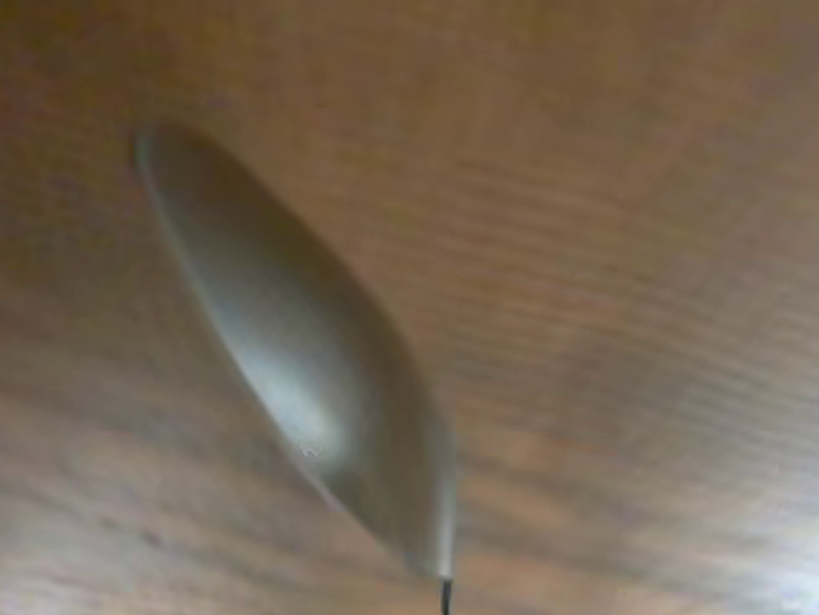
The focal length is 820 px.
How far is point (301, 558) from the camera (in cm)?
11.7
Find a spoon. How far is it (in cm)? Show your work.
Pixel: (308, 336)
Endpoints: (175, 126), (452, 568)
Span in pixels = sqrt((452 - 175)**2 + (568 - 126)**2) = 522 px
True span ~ 6.8 cm
Depth = focal length * true span / span in pixels = 820 * 6.8 / 522 = 10.7 cm
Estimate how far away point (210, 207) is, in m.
0.10
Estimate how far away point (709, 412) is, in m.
0.11
